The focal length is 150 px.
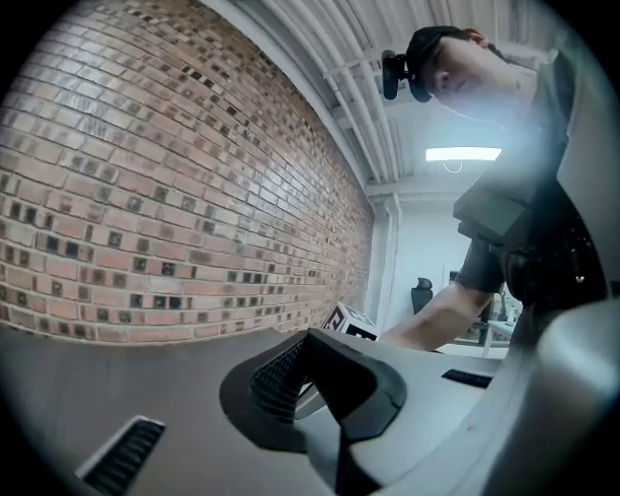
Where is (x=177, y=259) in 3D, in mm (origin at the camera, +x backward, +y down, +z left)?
(-446, 39, 470)

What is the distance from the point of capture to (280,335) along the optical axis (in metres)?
0.83

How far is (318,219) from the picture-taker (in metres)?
1.25

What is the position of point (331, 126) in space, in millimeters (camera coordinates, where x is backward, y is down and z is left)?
(-1397, -1322, -233)

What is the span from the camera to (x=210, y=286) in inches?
21.42

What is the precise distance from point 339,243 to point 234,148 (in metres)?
1.30

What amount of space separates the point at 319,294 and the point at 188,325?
0.98m

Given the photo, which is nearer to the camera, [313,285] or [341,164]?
[313,285]

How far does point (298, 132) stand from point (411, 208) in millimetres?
2747

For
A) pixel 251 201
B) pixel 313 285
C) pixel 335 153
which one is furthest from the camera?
pixel 335 153

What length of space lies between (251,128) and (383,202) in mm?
2667

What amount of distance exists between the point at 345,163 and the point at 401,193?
1265 mm

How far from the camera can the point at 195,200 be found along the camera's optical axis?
0.49 m

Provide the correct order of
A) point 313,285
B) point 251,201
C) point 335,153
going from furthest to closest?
point 335,153, point 313,285, point 251,201

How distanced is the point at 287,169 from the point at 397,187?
223.1 cm

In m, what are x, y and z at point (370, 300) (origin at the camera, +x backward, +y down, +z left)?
(-2.803, 1.039, -1.184)

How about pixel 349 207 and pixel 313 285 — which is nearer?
pixel 313 285

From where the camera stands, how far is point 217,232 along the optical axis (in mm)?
575

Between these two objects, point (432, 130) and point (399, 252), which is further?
point (399, 252)

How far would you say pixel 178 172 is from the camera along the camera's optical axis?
1.416 ft

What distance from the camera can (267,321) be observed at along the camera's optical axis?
2.621 feet

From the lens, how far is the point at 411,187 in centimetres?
219.3

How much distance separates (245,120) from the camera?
2.081 feet
